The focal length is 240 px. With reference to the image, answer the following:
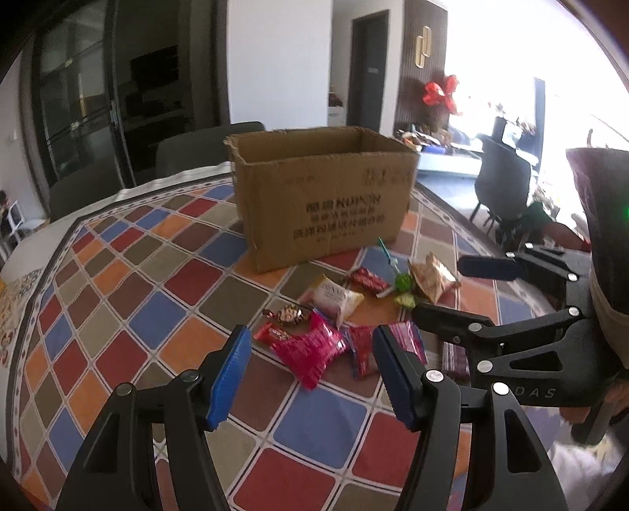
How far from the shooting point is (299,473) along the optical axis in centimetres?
14.8

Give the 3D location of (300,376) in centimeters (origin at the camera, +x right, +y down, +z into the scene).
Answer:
(-1.1, 10.1, 20.7)

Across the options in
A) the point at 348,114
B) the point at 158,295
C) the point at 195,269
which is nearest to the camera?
the point at 158,295

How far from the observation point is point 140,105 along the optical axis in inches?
83.41

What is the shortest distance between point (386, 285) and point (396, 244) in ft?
0.366

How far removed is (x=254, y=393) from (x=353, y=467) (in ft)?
0.378

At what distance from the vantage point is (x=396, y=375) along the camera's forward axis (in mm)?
80

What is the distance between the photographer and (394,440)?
0.167 metres

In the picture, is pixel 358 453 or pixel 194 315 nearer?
pixel 358 453

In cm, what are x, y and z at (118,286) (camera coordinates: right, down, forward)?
(-30.0, 3.0, 28.5)

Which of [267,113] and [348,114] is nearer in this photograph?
[267,113]

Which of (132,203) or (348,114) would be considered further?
(348,114)

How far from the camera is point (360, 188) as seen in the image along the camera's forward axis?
275 millimetres

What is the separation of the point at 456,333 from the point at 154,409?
0.139m

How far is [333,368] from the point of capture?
224 millimetres

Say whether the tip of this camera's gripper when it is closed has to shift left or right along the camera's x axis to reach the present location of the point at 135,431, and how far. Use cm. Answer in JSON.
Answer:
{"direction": "left", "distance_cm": 5.4}

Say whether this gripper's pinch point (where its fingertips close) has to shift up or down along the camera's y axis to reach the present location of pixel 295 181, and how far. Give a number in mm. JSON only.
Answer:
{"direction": "up", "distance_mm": 123}

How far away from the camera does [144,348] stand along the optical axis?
22.1cm

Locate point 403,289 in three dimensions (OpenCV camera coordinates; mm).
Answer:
(113, 27, 283)

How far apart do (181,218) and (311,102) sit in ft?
4.110

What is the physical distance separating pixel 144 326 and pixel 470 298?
439 millimetres

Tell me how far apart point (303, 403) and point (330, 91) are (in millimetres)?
4245

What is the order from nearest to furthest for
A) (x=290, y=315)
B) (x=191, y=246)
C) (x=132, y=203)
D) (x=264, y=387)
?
1. (x=264, y=387)
2. (x=290, y=315)
3. (x=191, y=246)
4. (x=132, y=203)

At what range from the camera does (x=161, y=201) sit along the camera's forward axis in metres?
0.482

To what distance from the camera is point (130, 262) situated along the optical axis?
0.325m

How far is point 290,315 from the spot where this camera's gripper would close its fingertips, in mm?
121

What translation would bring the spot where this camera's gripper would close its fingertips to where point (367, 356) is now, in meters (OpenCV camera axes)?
(0.055, 0.053, 0.091)
